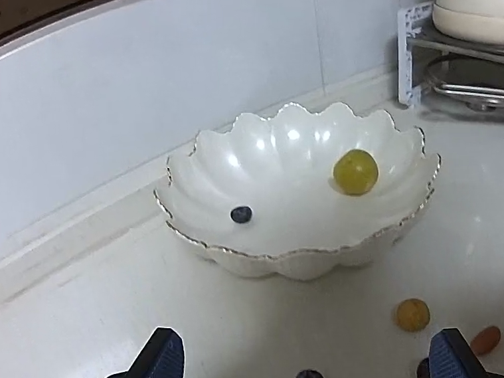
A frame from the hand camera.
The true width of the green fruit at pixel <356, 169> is 5 cm.
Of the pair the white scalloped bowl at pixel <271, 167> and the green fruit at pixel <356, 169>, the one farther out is the white scalloped bowl.
